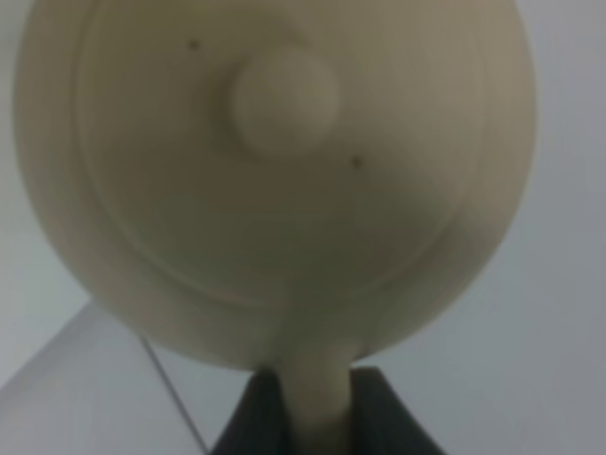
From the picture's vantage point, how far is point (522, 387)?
0.329 meters

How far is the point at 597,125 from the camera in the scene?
1.014ft

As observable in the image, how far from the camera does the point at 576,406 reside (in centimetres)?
32.3

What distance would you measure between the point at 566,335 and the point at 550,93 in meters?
0.109

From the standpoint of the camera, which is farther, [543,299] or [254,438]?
[543,299]

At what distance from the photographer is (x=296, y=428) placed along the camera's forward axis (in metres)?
0.102

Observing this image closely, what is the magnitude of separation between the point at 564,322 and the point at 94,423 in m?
0.239

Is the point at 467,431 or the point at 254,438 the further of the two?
the point at 467,431

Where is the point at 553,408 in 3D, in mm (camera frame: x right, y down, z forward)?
(115, 83, 326)

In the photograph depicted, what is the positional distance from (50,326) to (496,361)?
0.228 m

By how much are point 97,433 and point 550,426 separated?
225 mm

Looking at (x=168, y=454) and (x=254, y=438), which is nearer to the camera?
(x=254, y=438)

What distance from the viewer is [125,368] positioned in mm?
368

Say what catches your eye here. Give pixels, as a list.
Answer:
- brown teapot [282,179]

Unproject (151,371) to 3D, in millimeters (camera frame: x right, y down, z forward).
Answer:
(-80, 76, 367)

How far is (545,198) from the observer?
31.7 cm

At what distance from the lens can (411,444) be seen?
0.091 meters

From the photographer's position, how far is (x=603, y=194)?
30.9cm
